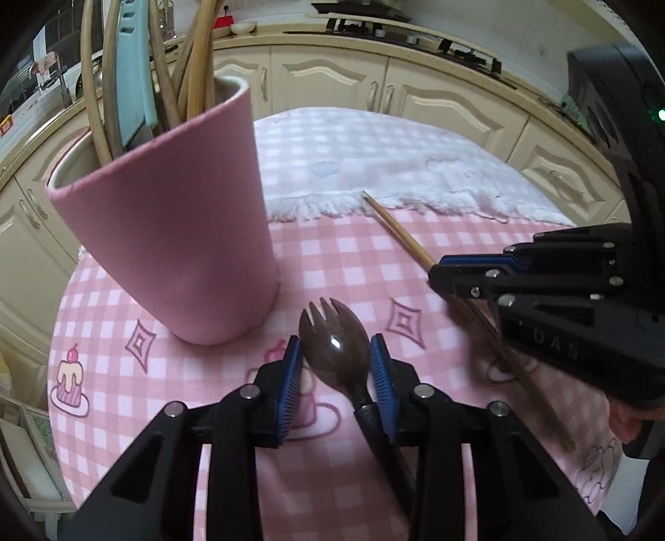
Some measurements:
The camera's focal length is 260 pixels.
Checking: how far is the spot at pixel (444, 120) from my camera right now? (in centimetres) 57.0 centimetres
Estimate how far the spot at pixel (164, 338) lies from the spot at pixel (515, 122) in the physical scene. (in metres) 0.804 metres
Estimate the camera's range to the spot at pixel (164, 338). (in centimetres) 12.3 centimetres
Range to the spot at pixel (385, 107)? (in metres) 0.622 metres
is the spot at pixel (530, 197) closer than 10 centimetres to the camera nope
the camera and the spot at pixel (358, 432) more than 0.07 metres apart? yep
